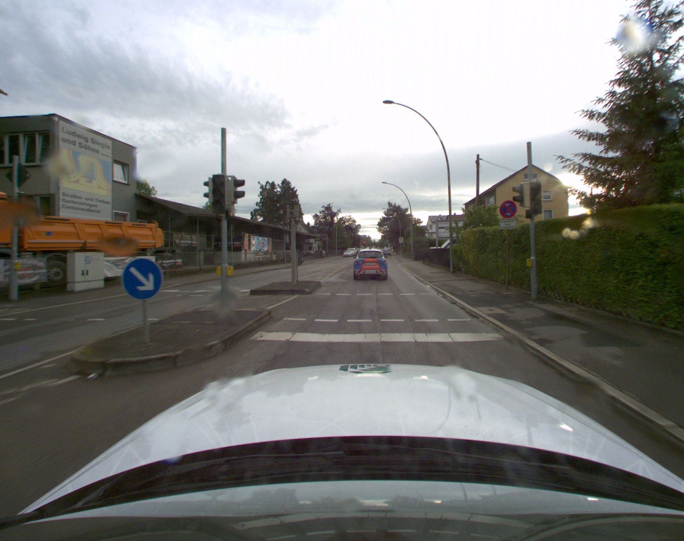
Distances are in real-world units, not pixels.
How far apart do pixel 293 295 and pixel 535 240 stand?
757 centimetres

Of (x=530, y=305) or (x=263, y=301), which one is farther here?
(x=263, y=301)

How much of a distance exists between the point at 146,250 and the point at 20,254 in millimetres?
5179

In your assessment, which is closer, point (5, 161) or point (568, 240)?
point (568, 240)

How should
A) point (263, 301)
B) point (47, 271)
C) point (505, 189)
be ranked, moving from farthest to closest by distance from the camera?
1. point (505, 189)
2. point (47, 271)
3. point (263, 301)

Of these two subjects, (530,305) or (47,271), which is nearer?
(530,305)

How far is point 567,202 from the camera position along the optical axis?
39.8 metres

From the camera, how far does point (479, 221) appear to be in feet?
53.7

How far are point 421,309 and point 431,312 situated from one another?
44cm

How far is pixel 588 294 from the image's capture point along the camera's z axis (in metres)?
6.47

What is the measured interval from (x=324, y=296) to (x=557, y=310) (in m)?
6.40

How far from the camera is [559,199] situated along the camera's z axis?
131 feet

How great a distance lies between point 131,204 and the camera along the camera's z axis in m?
21.2

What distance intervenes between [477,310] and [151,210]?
2347 cm

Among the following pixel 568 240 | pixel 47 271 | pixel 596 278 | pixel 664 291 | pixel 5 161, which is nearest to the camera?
pixel 664 291

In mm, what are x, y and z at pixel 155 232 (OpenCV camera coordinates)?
(-9821, -2029, 17184)

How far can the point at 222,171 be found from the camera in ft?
23.5

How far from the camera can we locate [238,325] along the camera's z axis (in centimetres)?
584

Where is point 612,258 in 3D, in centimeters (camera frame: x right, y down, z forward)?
(522, -23, 575)

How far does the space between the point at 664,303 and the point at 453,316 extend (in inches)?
137

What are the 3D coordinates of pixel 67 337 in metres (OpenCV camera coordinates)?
(-5.00, 1.18, 6.19)

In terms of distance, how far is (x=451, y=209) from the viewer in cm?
1709

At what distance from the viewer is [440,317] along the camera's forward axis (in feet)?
22.5
